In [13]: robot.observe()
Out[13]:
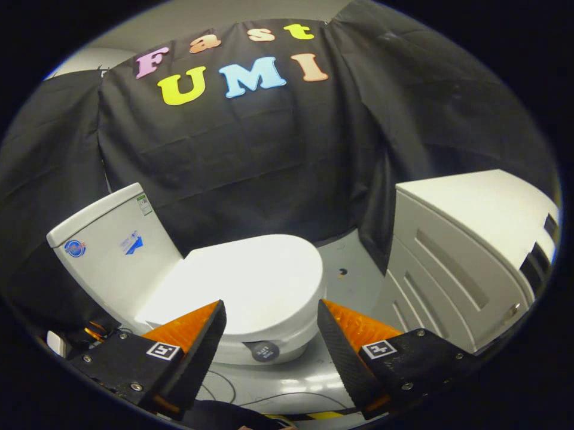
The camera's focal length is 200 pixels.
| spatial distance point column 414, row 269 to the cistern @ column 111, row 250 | 648 millimetres |
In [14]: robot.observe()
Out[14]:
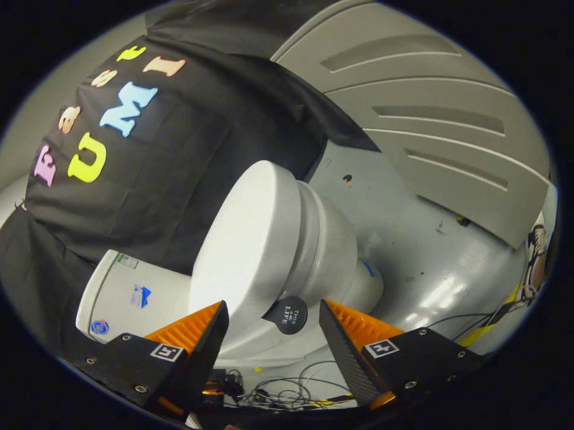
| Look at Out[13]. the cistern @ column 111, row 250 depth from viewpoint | 304 millimetres |
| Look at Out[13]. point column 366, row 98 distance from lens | 772 millimetres |
